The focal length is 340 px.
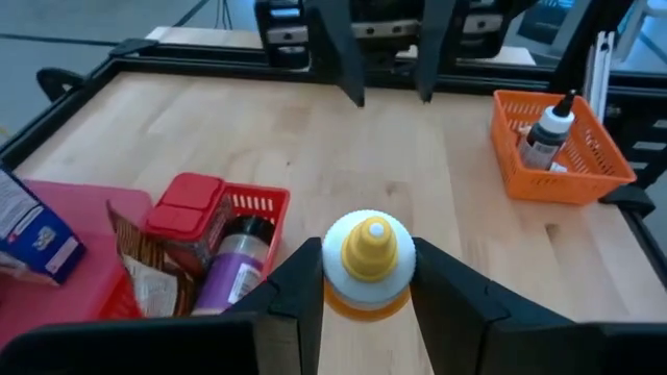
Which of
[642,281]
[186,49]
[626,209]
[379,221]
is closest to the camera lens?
[379,221]

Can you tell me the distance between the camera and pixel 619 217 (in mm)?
371

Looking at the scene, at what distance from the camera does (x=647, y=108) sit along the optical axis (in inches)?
20.08

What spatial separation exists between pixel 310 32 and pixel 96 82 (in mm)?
461

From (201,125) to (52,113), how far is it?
0.21 meters

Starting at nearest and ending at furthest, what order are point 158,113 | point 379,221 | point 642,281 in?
point 379,221
point 642,281
point 158,113

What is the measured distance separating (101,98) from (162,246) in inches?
15.50

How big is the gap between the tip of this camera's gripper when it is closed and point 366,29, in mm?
192

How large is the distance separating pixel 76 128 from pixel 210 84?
197mm

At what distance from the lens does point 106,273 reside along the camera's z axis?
31.9 centimetres

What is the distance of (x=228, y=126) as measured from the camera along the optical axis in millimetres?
474

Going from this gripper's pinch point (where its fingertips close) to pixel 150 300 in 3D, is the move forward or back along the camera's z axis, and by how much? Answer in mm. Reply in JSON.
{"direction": "forward", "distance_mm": 116}

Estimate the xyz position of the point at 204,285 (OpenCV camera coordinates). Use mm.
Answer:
(-105, 76, 269)

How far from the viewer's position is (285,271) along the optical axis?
0.08m

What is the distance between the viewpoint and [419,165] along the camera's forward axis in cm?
42.5

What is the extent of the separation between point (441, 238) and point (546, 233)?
11.4cm

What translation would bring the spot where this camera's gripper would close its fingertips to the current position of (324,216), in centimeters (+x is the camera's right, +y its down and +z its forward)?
(-2.3, 0.8, 26.0)

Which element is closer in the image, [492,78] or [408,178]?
[408,178]

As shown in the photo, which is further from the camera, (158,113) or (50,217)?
(158,113)

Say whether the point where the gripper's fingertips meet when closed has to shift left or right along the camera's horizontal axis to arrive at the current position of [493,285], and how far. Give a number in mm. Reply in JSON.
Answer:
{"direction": "right", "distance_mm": 24}

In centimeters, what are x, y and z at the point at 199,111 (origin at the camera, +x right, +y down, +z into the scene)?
(-20.2, -11.7, 49.7)

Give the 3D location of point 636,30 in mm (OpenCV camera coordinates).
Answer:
(1403, -751, 1563)

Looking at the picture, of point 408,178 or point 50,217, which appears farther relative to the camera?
point 408,178

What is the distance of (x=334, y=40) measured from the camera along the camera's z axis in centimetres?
21.8

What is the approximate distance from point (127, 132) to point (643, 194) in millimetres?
653

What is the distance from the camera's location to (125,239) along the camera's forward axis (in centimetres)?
22.3

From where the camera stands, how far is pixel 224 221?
0.987 ft
